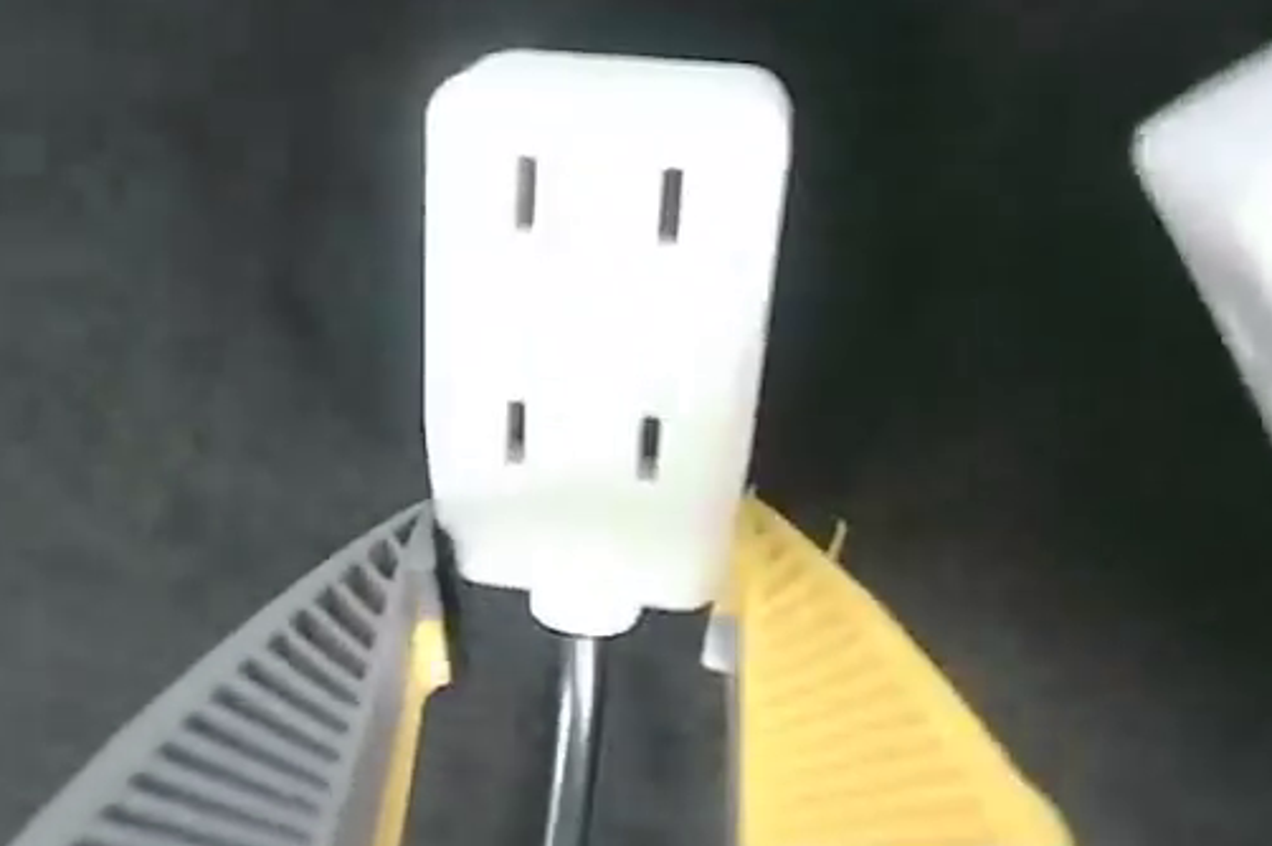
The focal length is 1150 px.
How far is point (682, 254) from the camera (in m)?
0.100
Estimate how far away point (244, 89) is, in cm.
13.5
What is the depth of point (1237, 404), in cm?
12.1
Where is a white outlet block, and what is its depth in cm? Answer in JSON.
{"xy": [604, 188], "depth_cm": 9.9}
